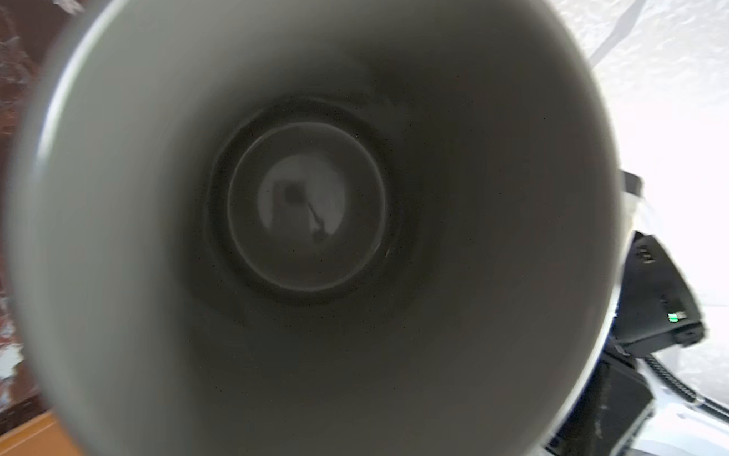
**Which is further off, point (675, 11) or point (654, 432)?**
point (675, 11)

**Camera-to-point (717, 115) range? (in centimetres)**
57.7

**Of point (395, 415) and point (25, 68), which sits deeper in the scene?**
point (25, 68)

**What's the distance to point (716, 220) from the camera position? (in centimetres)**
60.5

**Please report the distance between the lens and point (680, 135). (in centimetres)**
59.9

